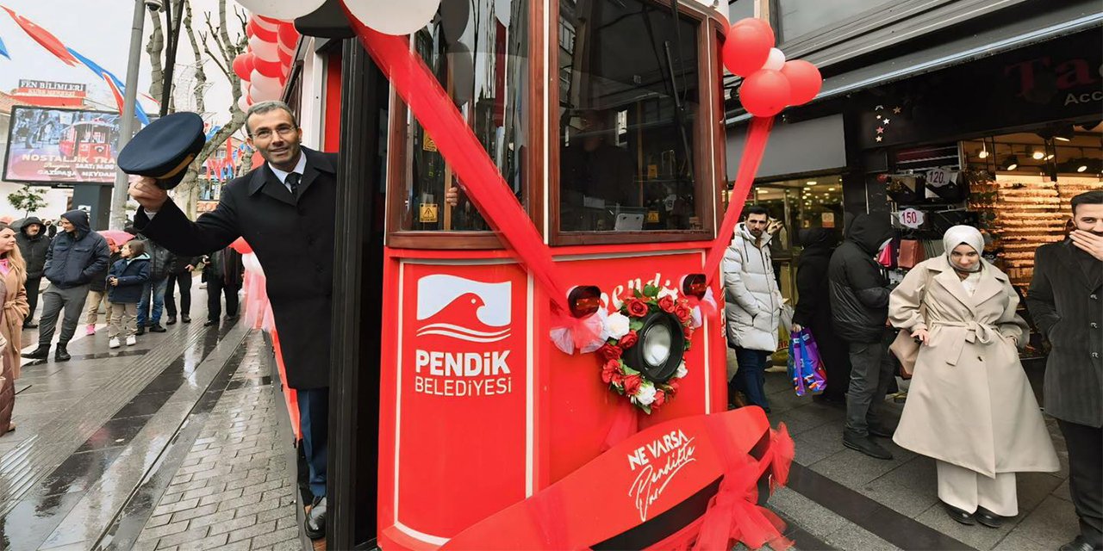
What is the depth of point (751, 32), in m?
2.754
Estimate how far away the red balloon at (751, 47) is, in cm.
272.7
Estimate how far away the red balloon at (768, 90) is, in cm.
275.0
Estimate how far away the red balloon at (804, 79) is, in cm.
294.1
